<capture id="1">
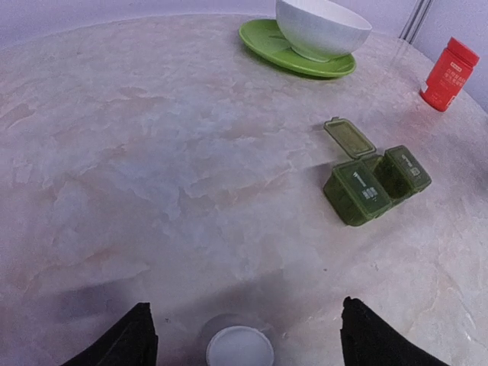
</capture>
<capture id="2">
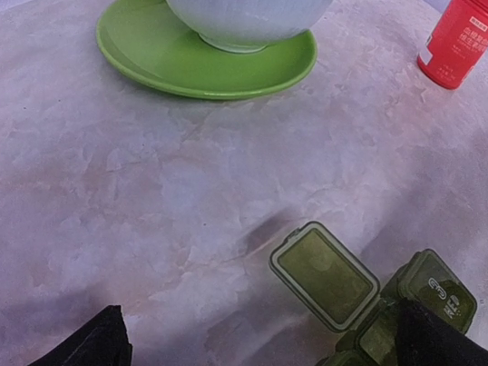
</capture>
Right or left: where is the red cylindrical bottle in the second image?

Right

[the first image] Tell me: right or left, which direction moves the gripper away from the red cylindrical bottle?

Left

